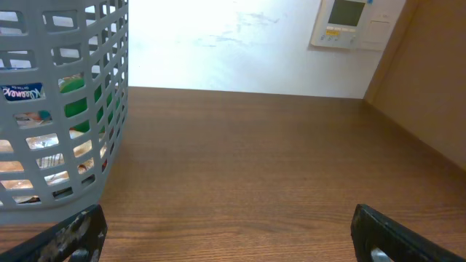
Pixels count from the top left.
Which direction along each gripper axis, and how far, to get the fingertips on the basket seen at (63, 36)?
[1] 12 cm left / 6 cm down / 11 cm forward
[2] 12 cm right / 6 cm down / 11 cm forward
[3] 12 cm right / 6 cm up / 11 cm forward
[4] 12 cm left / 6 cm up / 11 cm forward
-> 4
